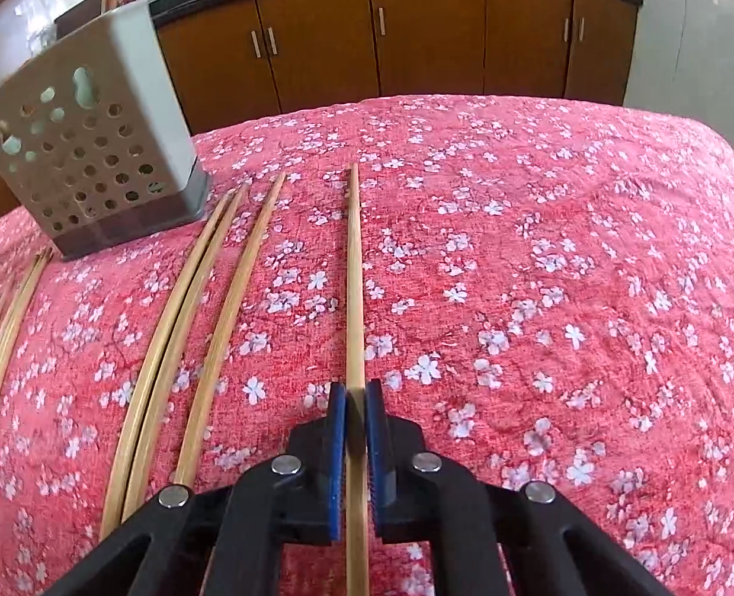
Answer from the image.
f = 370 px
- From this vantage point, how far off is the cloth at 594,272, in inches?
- 6.2 in.
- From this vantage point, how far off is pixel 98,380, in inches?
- 5.6 in.
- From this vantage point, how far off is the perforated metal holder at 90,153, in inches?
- 6.2 in.
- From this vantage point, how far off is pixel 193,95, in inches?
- 44.4 in.
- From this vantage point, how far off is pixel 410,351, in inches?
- 5.6 in.
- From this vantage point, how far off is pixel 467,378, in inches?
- 5.2 in.
